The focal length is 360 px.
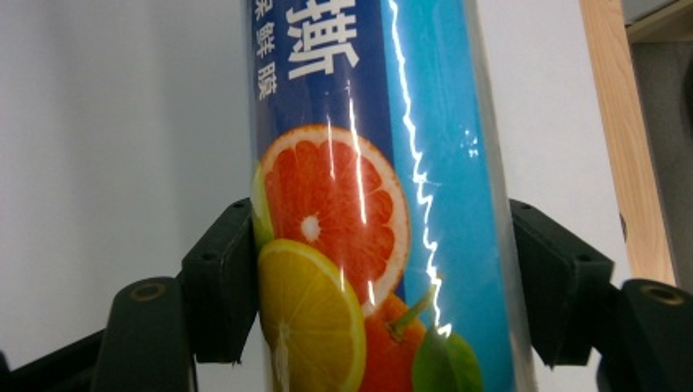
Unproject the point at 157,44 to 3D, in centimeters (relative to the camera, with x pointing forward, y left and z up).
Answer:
(22.2, 11.8, 9.5)

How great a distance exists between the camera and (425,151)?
0.066 meters

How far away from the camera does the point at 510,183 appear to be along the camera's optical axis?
0.981 ft

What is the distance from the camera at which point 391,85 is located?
0.067 metres

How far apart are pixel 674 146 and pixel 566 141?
4.498 ft

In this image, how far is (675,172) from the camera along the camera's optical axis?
1.264m

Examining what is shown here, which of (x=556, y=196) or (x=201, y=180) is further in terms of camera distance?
(x=556, y=196)

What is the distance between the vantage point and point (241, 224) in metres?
0.083

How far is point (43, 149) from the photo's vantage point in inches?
7.72

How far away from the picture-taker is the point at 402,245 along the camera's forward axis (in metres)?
0.064

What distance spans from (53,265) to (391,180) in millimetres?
214

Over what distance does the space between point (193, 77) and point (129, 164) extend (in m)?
0.067

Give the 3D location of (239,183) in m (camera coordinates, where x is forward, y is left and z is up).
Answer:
(0.229, 0.069, 0.008)

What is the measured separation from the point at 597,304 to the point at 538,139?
0.927ft

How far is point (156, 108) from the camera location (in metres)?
0.218

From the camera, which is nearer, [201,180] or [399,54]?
[399,54]

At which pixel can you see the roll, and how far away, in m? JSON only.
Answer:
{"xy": [360, 245], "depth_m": 0.065}
